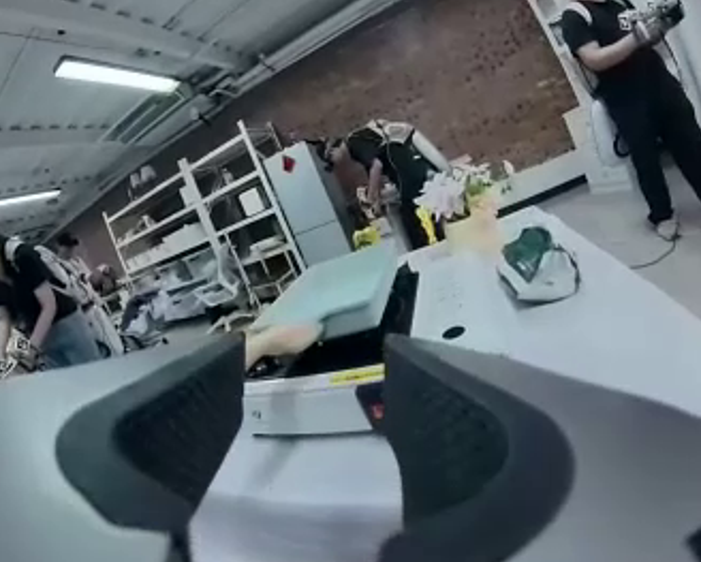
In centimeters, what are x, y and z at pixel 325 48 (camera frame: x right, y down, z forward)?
(-22.3, -254.6, 293.7)

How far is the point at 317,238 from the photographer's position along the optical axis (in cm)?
327.7

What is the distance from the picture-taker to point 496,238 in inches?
26.93

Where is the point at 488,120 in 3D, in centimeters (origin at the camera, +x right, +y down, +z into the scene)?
(145.6, -154.1, 291.2)

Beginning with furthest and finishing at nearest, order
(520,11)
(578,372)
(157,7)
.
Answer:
(520,11)
(157,7)
(578,372)

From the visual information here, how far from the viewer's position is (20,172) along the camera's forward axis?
283.9cm

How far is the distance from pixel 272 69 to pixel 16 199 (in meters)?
3.94

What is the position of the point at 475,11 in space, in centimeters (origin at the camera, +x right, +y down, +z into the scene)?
(138.7, -259.7, 244.6)

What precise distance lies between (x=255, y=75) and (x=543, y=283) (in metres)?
3.69

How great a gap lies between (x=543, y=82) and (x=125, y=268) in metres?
5.68

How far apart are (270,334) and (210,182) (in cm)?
395.3

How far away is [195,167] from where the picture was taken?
3.28 m

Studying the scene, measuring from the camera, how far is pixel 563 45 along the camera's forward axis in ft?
7.24

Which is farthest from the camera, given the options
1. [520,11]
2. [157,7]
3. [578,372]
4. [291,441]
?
[520,11]

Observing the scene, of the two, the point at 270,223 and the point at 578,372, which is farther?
the point at 270,223

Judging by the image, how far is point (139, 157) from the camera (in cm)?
384.0

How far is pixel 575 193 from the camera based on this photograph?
2874 millimetres

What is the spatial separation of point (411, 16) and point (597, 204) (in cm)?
258.1

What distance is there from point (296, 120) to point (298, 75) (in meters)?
0.54

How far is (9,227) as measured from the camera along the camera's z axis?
348.1 centimetres

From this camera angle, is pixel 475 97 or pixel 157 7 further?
pixel 475 97

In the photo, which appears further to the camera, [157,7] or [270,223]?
[270,223]

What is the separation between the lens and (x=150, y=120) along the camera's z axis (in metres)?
3.17
